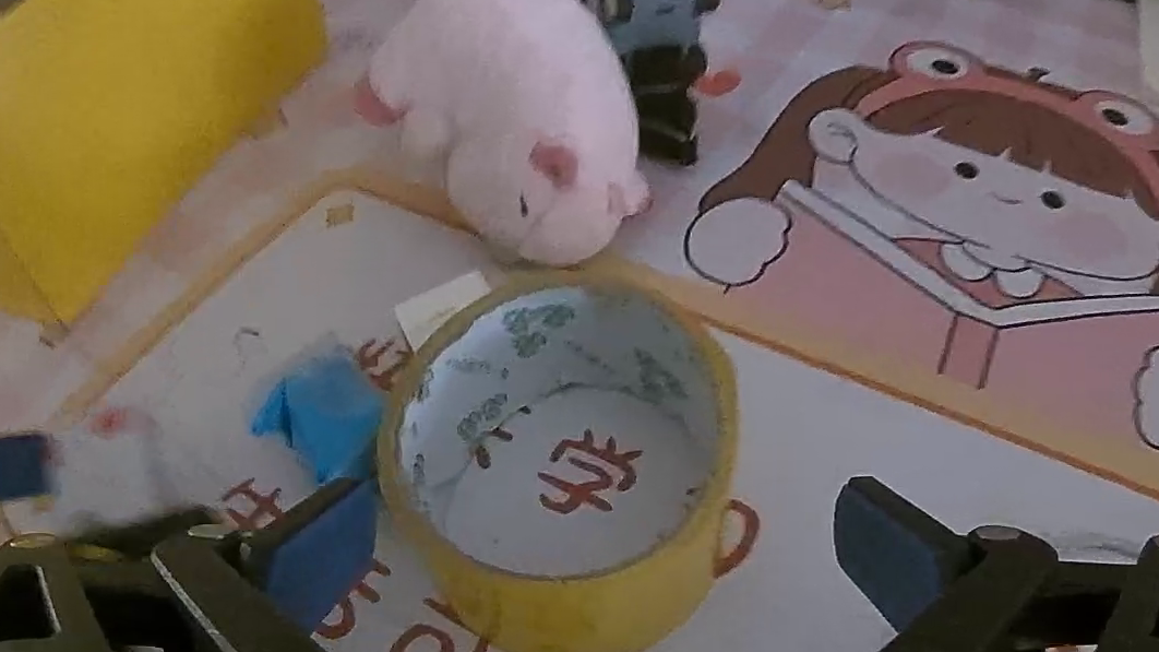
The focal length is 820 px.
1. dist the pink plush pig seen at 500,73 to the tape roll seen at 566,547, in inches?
Approximately 5.5 inches
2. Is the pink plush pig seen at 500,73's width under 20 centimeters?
Yes
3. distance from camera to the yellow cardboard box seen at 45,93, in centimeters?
Approximately 24.3 centimeters
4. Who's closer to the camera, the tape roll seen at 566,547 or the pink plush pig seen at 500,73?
The tape roll
